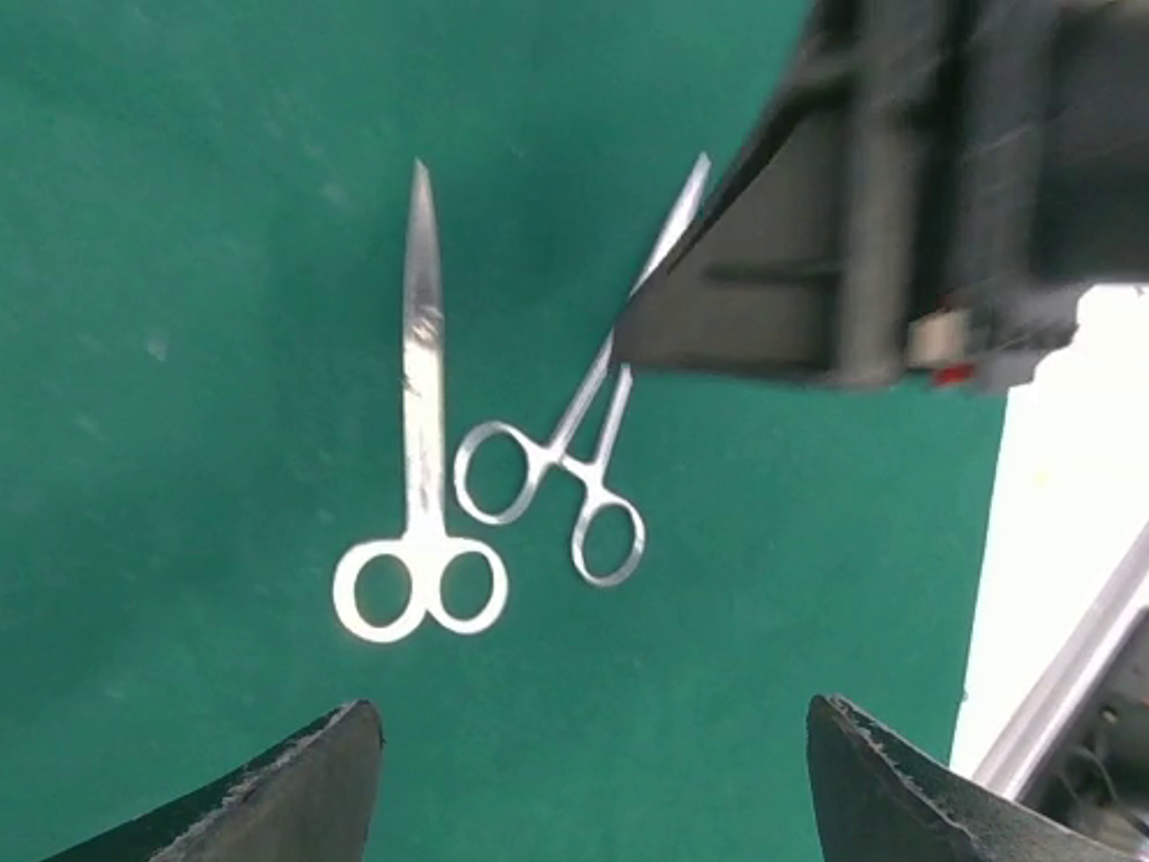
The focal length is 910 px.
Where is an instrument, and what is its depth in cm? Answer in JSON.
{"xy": [427, 548], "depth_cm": 26.7}
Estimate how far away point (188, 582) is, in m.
0.228
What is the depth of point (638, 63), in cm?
30.3
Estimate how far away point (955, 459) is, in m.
0.432
